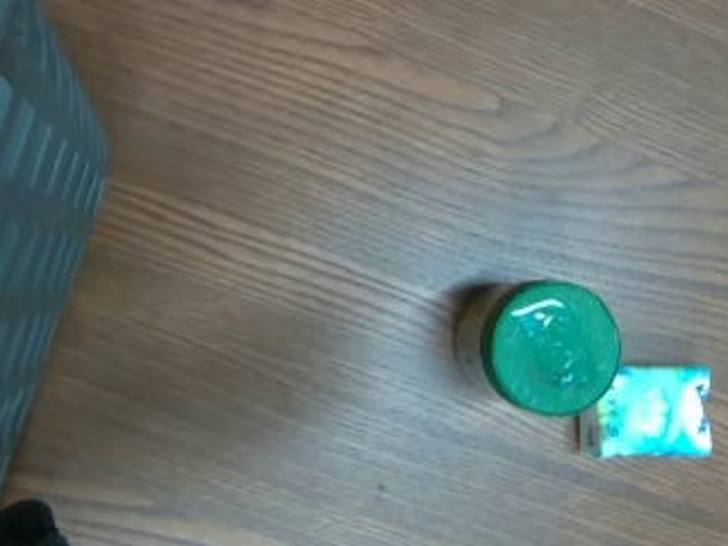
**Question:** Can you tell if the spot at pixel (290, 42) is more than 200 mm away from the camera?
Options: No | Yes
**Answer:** Yes

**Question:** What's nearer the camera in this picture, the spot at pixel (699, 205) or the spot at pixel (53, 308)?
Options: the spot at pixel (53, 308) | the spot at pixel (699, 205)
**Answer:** the spot at pixel (53, 308)

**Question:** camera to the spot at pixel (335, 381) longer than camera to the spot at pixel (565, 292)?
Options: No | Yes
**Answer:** Yes

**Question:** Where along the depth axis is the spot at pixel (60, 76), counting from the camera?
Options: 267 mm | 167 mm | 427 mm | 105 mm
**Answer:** 267 mm

